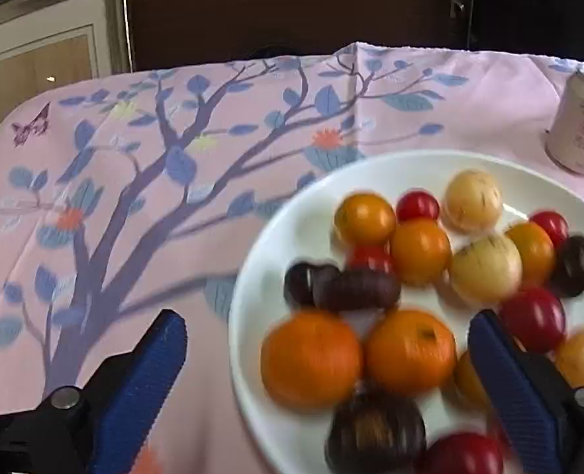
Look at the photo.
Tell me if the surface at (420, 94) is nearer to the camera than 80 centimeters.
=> yep
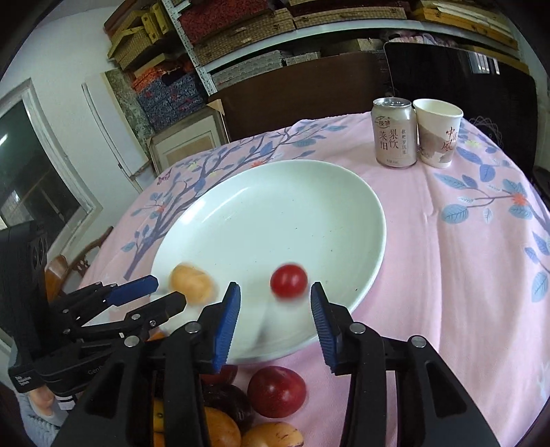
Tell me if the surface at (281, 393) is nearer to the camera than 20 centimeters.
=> yep
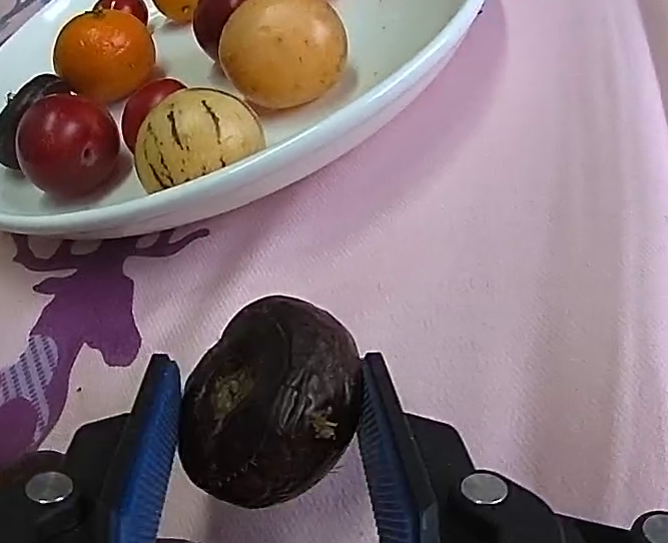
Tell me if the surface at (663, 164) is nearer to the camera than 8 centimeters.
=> nope
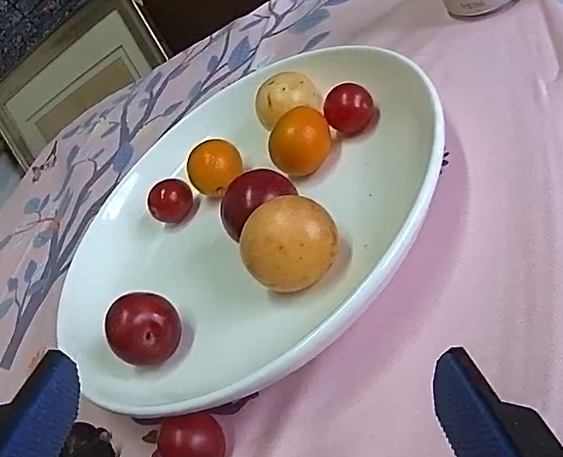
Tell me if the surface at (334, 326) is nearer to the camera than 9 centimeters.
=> nope
